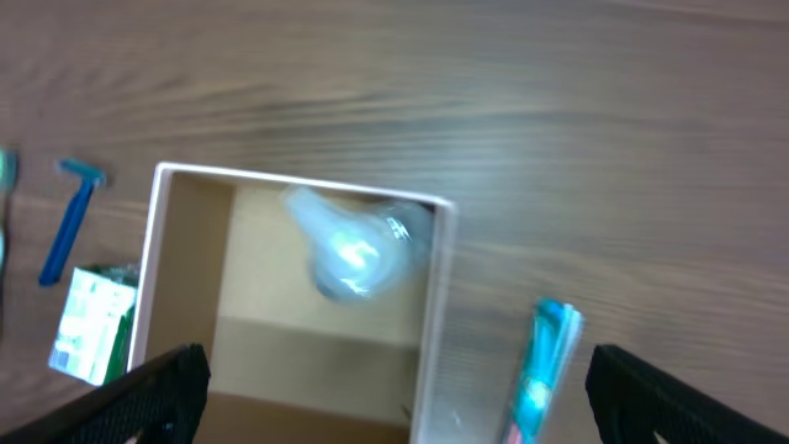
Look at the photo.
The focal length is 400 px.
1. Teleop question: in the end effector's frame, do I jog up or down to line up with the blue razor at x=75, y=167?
down
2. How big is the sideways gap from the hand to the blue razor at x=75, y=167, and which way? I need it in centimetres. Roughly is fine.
left by 28cm
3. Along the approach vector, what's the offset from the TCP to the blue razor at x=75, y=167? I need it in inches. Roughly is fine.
approximately 10in
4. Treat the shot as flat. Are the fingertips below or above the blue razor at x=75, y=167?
below
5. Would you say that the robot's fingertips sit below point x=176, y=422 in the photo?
no
